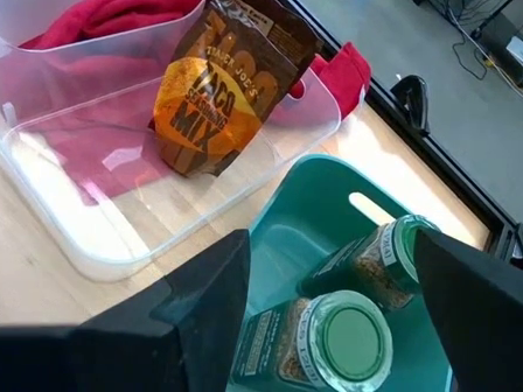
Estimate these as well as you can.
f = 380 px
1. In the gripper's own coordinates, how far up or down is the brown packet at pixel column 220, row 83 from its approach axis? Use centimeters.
up by 3.0 centimeters
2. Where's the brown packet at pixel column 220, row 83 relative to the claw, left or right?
left
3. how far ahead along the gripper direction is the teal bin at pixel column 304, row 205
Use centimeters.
17.4 centimeters
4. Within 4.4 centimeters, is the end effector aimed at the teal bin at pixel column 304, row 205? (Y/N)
N
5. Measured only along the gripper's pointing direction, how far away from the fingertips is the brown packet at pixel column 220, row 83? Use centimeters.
14.4 centimeters
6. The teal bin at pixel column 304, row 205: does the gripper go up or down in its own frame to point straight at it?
down
